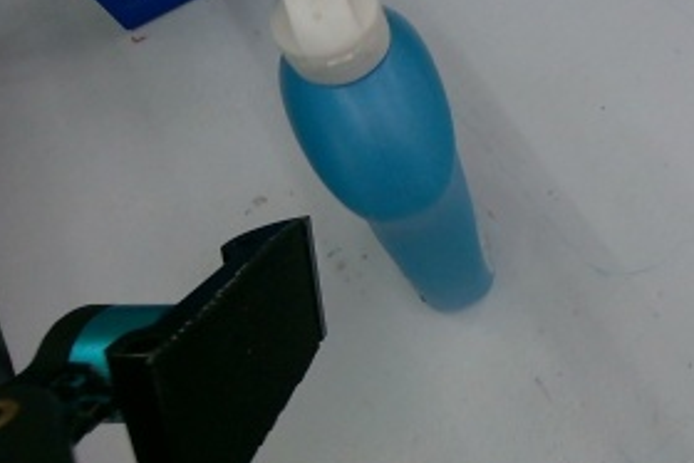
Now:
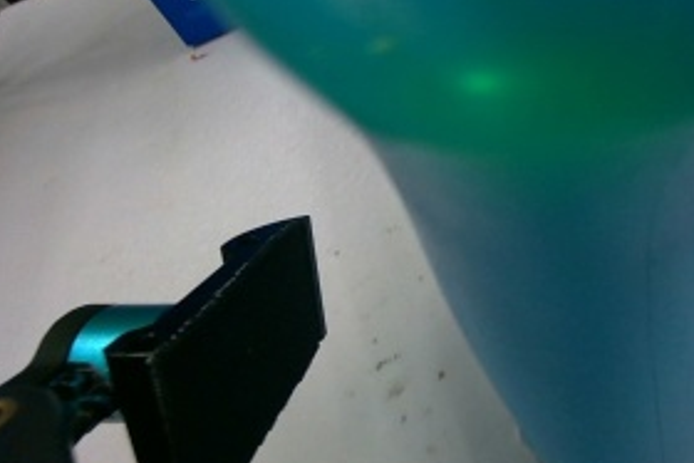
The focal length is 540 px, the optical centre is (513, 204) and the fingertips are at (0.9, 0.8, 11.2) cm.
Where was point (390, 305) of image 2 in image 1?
[331, 222]
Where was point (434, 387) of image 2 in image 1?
[362, 263]
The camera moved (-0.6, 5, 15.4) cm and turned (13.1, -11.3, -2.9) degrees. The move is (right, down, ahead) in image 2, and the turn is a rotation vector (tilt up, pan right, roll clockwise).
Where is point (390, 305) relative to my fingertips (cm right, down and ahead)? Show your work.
Same point in image 1: (331, 222)
Lens distortion: small
With the camera's turn undone = (331, 222) rotated by (-13.1, 11.3, 2.9) degrees = (436, 339)
Shift in x = 436 − 390 = 46 px
Pixels from centre = 436 − 513 = -77 px
Depth = (focal length × move right − pixels from centre × move ahead) / shift = (540 × (-0.6) − (-77) × 15.4) / 46 = (-324 − (-1185.8)) / 46 = 861.8 / 46 = 18.7 cm
Right of the camera = (x − centre x) × depth / focal length = (390 − 513) × 18.7 / 540 = -4.3 cm
Down from the camera = (y − centre y) × depth / focal length = (305 − 204) × 18.7 / 540 = 3.5 cm
Offset = (right, down, depth) − fingertips = (-4.3, 3.5, 18.7) − (0.9, 0.8, 11.2) = (-5.2, 2.7, 7.5) cm
Between the fingers? no
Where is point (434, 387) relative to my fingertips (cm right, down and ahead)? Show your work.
Same point in image 1: (362, 263)
Lens distortion: small
With the camera's turn undone = (362, 263) rotated by (-13.1, 11.3, 2.9) degrees = (462, 384)
Shift in x = 462 − 434 = 28 px
Pixels from centre = 462 − 513 = -51 px
Depth = (focal length × move right − pixels from centre × move ahead) / shift = (540 × (-0.6) − (-51) × 15.4) / 28 = (-324 − (-785.4)) / 28 = 461.4 / 28 = 16.5 cm
Right of the camera = (x − centre x) × depth / focal length = (434 − 513) × 16.5 / 540 = -2.4 cm
Down from the camera = (y − centre y) × depth / focal length = (387 − 204) × 16.5 / 540 = 5.6 cm
Offset = (right, down, depth) − fingertips = (-2.4, 5.6, 16.5) − (0.9, 0.8, 11.2) = (-3.3, 4.8, 5.3) cm
Between the fingers? no
